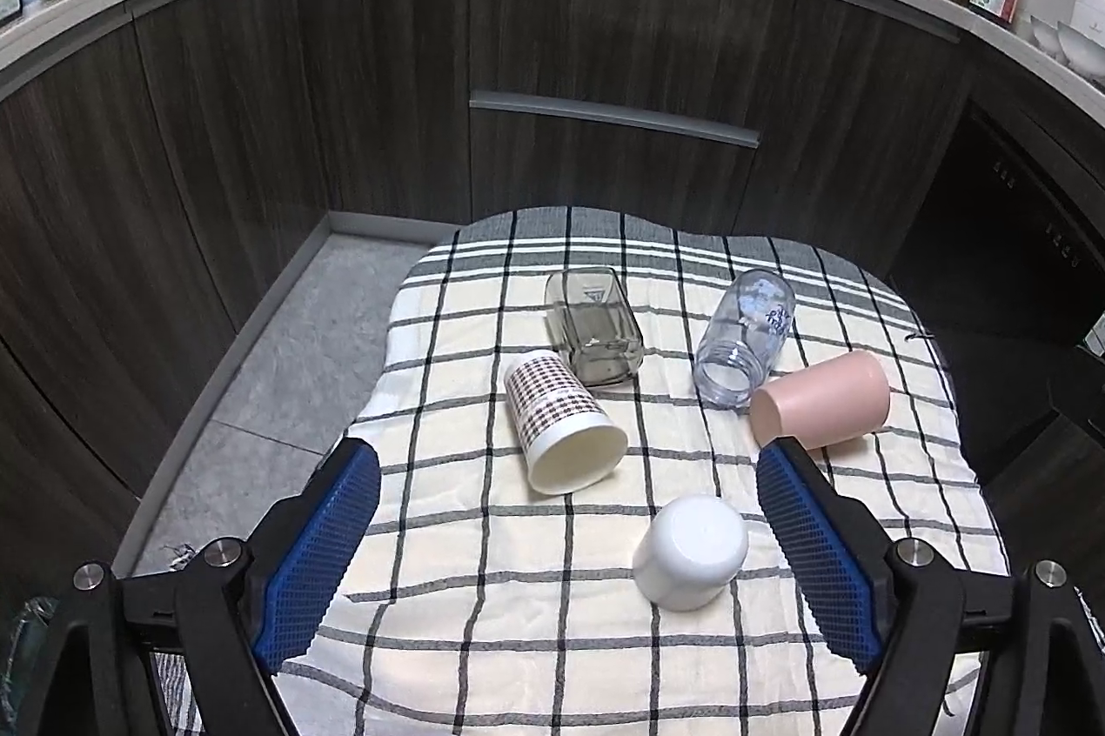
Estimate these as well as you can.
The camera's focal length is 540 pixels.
Q1. If the image were flipped so that up becomes down, which side of the paper cup located at column 572, row 445 would the pink cup located at column 827, row 402 be on, left or right?
A1. Right

Q2. In a horizontally flipped copy of this photo, is the paper cup located at column 572, row 445 to the left or right of the pink cup located at column 827, row 402?
A2. Right

